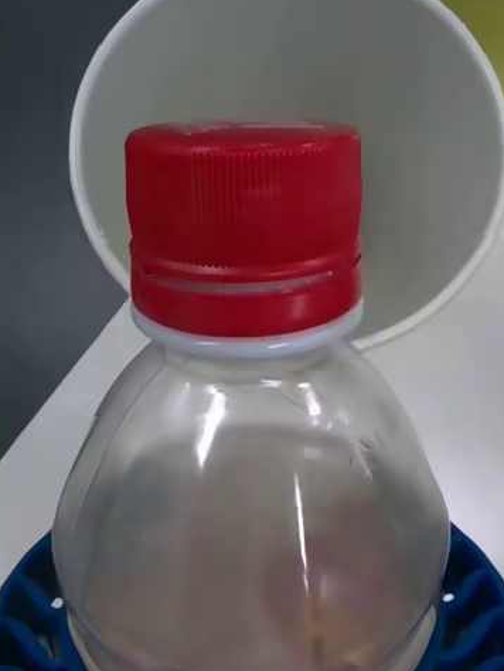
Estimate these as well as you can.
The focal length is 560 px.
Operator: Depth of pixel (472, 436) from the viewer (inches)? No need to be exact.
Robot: Estimated at 18 in.
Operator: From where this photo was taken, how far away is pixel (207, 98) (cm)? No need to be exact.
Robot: I'd say 34 cm.
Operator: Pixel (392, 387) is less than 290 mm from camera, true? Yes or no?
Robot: no
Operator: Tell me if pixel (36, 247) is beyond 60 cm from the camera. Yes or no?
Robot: yes
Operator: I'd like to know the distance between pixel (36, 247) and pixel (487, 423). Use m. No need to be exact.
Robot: Around 1.11 m.
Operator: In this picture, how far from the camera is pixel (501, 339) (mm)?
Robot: Around 476 mm.
